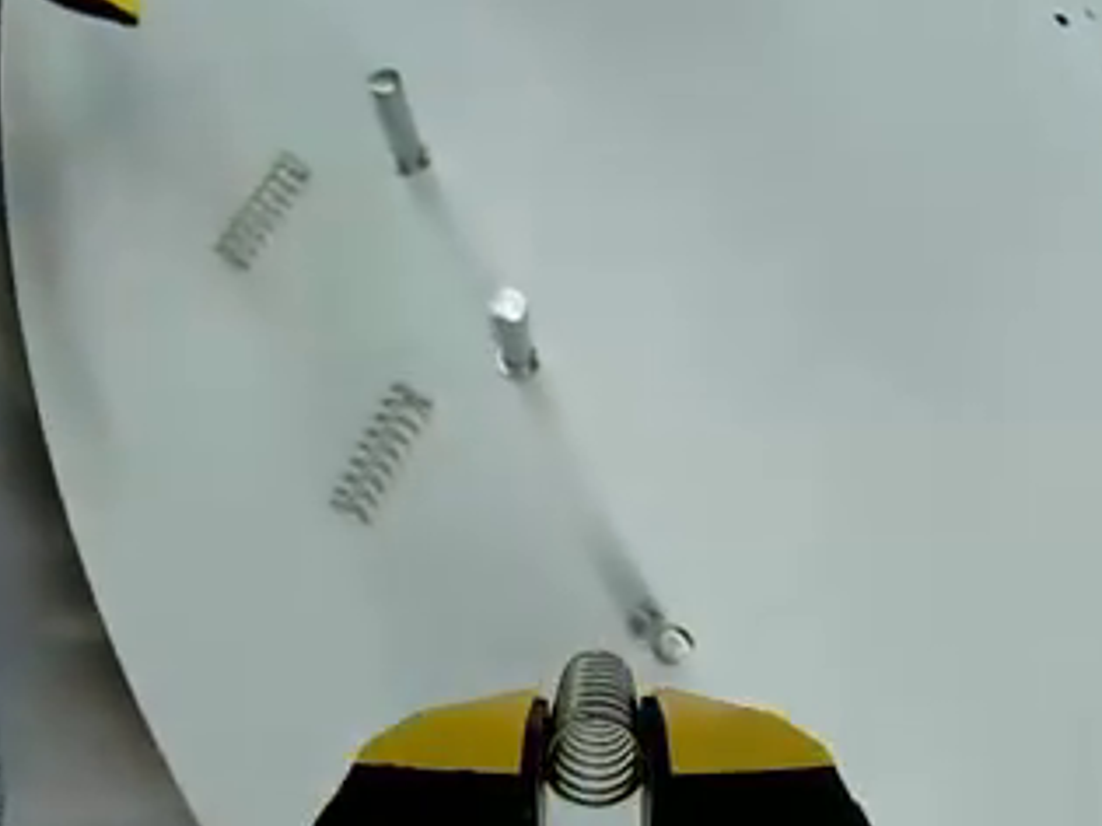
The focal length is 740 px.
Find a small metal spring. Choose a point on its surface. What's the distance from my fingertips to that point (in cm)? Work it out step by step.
Where the fingertips would meet: at (590, 712), depth ≈ 12.5 cm
Small metal spring: at (404, 414), depth ≈ 27.3 cm
Ahead = object depth - fingertip depth = 27.3 - 12.5 = 14.8 cm
Right of the fingertips ≈ -6.5 cm
Down from the fingertips ≈ -4.6 cm
Total distance = sqrt(ahead^2 + right^2 + down^2) = sqrt(14.8^2 + (-6.5)^2 + (-4.6)^2) = 16.8 cm
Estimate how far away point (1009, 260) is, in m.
0.292
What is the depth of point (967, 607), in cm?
25.1
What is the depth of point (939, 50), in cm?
32.6
